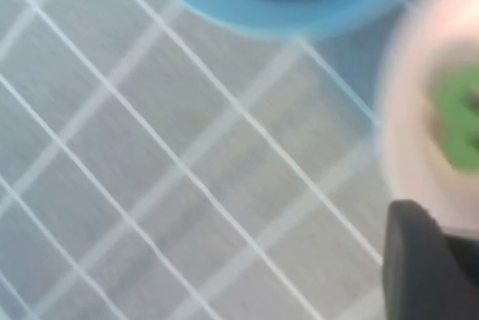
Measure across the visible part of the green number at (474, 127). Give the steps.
Real size ≈ 3.9 cm
Edges: (474, 64), (474, 171)
Size in the image = 171 - 64 = 107 px
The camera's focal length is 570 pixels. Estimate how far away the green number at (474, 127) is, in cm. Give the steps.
Depth = focal length * real size / size in the image = 570 * 3.9 / 107 = 20.8 cm
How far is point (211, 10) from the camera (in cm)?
19.3
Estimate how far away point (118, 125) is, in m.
0.260
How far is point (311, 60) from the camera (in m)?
0.232
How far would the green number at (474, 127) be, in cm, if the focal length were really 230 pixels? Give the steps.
Depth = focal length * real size / size in the image = 230 * 3.9 / 107 = 8.4 cm
